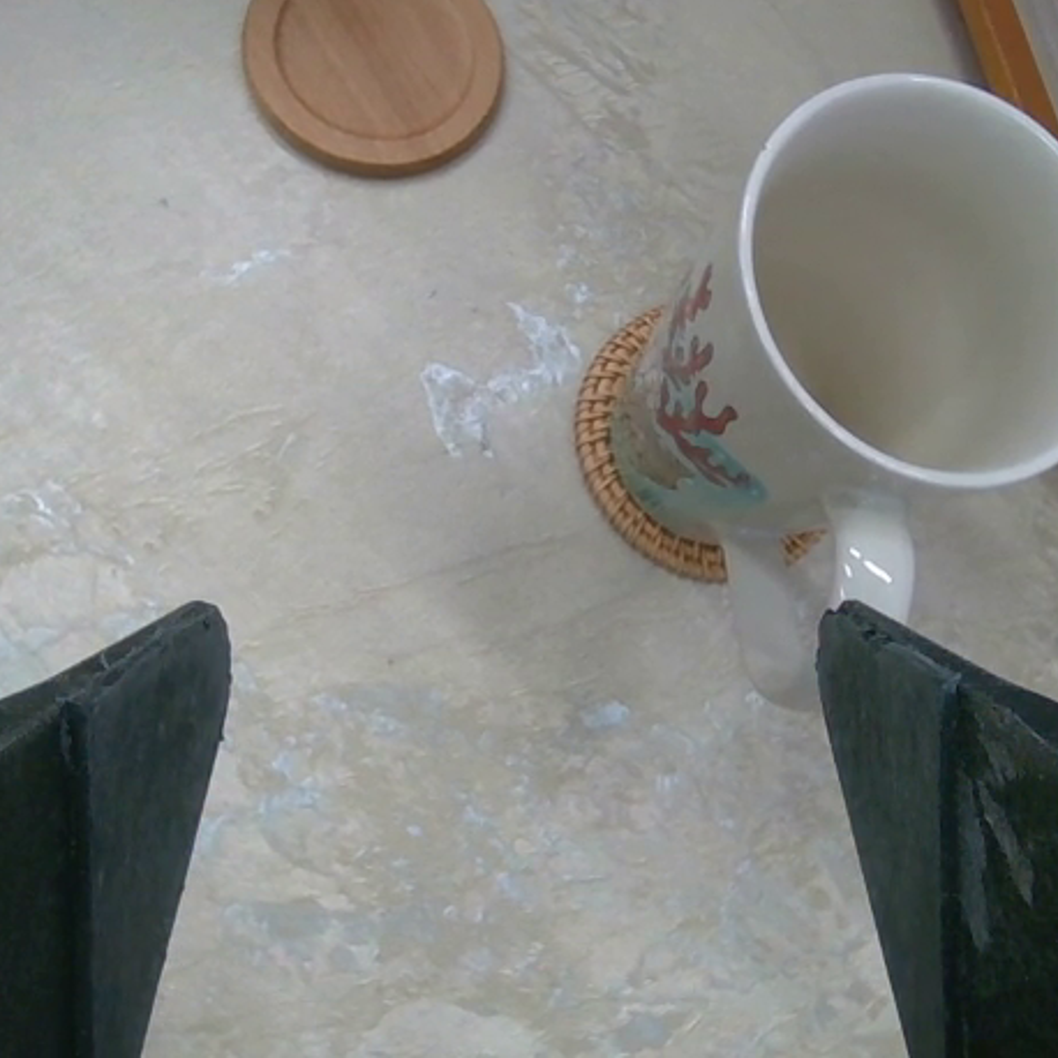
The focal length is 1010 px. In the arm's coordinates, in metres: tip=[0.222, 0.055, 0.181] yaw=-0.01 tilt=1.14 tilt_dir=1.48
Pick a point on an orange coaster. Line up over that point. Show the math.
Orange coaster: pixel (368, 24)
Going straight down, the gripper lands at: (439, 694)
Offset right in the picture ≈ -0.030 m
Offset up in the picture ≈ 0.229 m
Picture right, in the arm's axes = (cos(yaw), sin(yaw)) = (cos(-0.01), sin(-0.01)) = (1.000, -0.010)
Picture up, in the arm's axes = (-sin(yaw), cos(yaw)) = (0.010, 1.000)
Move = offset right × picture right + offset up × picture up = -0.030 × (1.000, -0.010) + 0.229 × (0.010, 1.000) = (-0.028, 0.229) m
Goal = tip + move = (0.222, 0.055) + (-0.028, 0.229) = (0.194, 0.284) m
Length of the move = √((-0.028)² + 0.229²) = 0.231 m
Lined up to begin with (within 0.02 m)? 0.231 ≥ 0.02, so no
